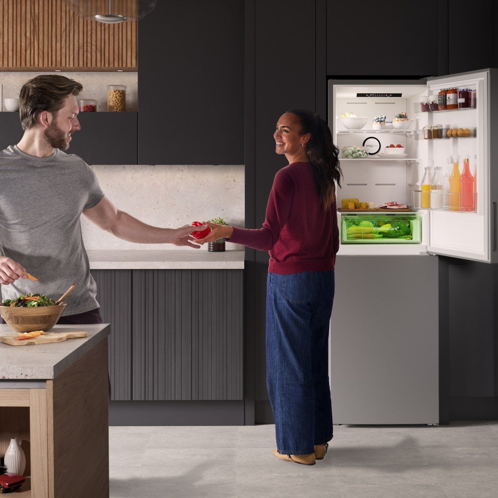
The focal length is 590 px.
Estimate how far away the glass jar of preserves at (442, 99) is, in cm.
303.5
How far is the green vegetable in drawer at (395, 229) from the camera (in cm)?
331.2
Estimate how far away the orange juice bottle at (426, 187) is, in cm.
313.5
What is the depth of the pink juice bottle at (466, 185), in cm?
296.7
